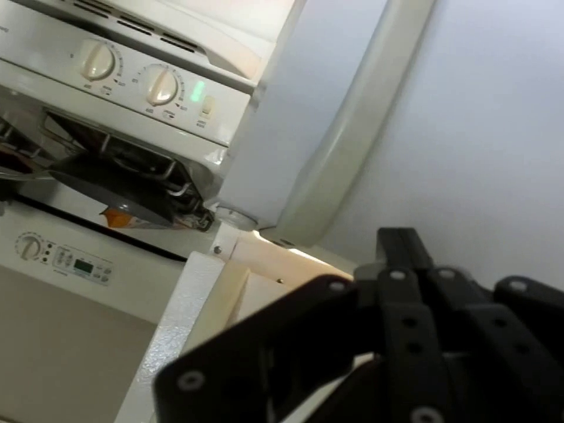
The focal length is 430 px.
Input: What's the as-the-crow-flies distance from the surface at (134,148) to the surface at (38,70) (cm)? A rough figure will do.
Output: About 16 cm
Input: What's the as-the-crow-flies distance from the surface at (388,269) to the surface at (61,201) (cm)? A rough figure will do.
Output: About 118 cm
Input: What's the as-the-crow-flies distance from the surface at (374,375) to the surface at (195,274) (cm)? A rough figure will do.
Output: About 39 cm
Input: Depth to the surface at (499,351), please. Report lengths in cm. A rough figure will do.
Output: About 8 cm
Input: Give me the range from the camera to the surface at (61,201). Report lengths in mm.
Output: About 1150 mm
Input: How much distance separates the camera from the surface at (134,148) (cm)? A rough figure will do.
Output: About 68 cm
